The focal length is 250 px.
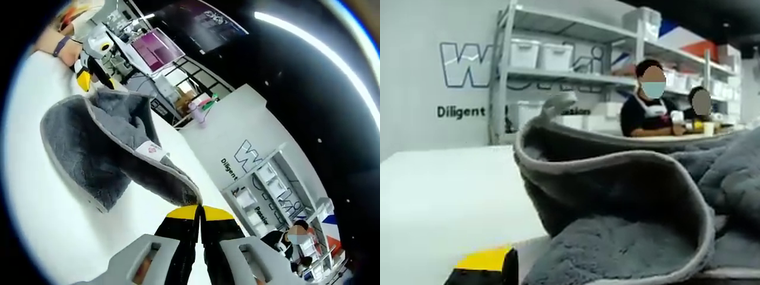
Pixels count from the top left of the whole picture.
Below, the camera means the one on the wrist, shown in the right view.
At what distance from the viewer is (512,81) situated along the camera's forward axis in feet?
8.75

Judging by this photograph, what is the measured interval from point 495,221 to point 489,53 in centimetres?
262.0

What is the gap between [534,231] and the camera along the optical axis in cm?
24.1

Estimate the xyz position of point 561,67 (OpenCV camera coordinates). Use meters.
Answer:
(-0.104, -0.693, 2.270)

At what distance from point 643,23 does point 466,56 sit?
6.824 ft

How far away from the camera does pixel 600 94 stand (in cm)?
326.7

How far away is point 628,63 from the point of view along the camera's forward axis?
3310 mm

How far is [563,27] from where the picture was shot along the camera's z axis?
2551 mm

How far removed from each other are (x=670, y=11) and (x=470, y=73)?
321.3cm

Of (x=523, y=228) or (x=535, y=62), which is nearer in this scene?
(x=523, y=228)

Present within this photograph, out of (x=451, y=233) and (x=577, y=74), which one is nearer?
(x=451, y=233)

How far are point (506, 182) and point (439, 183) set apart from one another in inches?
5.25

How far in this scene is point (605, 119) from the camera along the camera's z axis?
8.730 feet

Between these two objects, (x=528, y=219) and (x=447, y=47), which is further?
(x=447, y=47)

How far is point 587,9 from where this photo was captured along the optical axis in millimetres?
3049

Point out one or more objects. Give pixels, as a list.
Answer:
- white table (401, 202)
- grey plush towel (671, 202)

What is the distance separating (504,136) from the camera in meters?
2.11

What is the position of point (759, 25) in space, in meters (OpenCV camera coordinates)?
(3.506, -2.388, 3.413)
